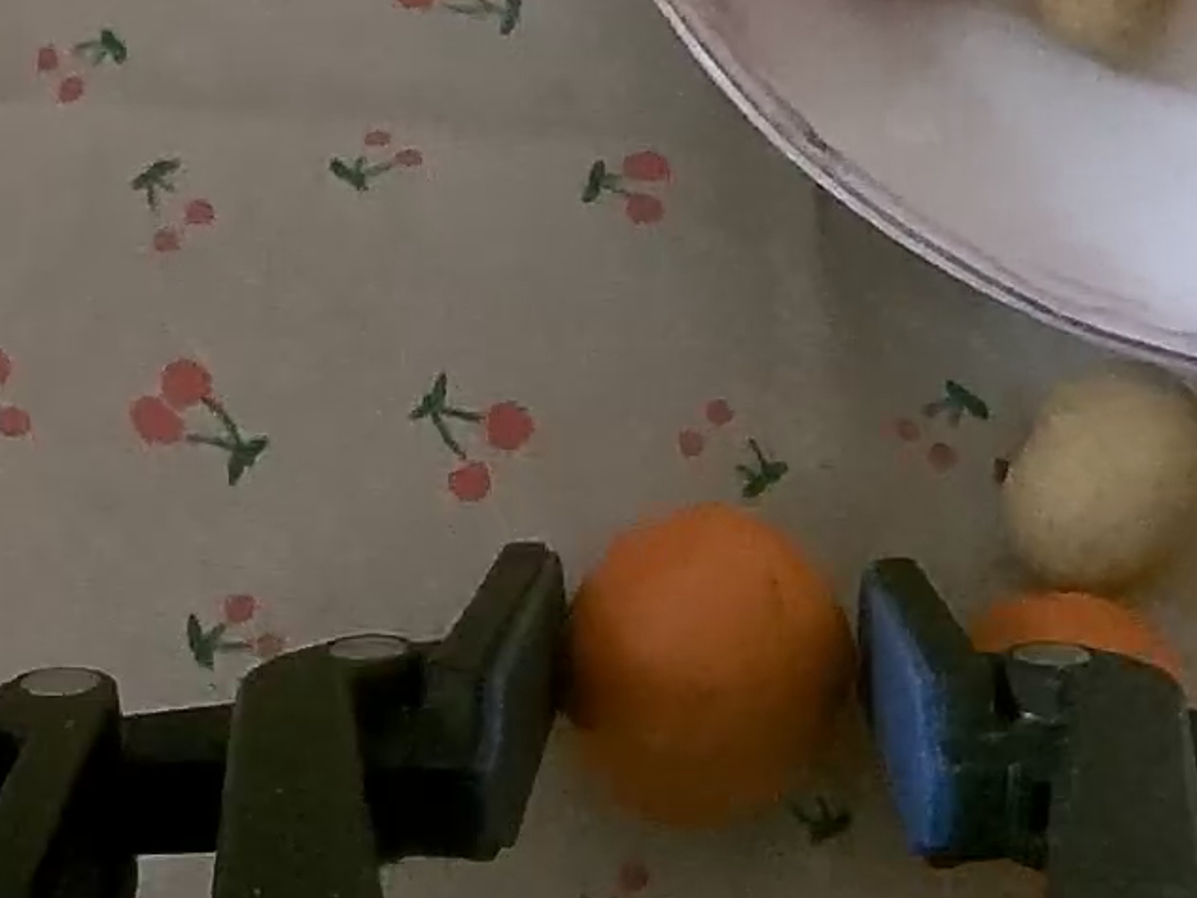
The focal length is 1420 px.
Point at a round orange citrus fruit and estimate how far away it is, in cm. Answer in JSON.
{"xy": [711, 660], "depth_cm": 13.7}
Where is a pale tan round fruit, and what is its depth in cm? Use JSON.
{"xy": [1107, 483], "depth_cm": 16.8}
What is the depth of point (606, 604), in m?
0.142
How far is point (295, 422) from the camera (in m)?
0.178
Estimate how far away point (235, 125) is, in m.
0.197
